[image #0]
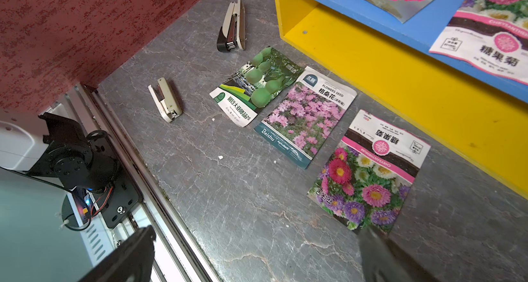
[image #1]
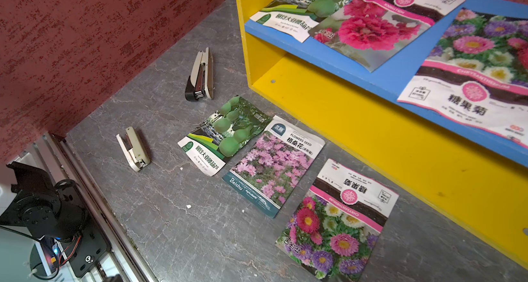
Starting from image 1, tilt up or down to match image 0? Down.
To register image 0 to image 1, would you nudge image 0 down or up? Down.
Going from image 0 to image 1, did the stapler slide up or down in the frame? Down.
